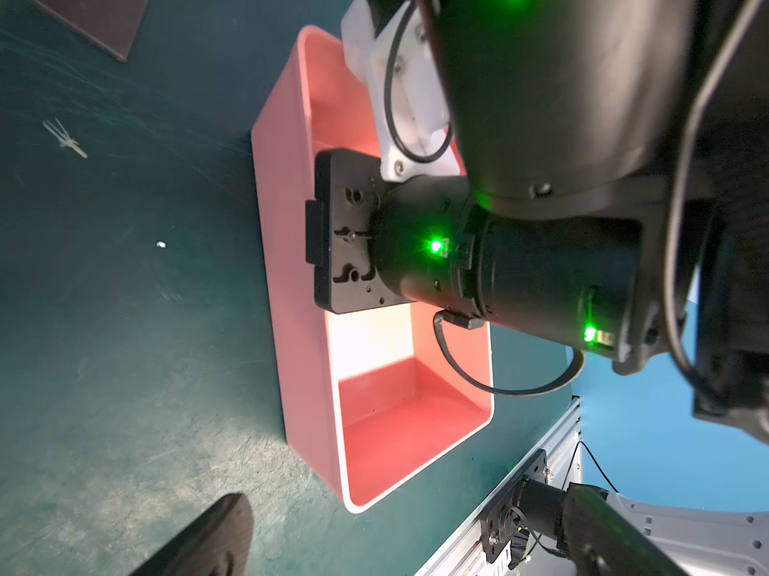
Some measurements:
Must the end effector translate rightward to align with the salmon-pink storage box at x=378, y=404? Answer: No.
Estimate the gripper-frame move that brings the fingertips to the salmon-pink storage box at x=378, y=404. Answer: Left: 2.9 cm, down: 12.1 cm, forward: 15.4 cm.
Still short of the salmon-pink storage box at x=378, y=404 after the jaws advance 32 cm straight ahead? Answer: No.
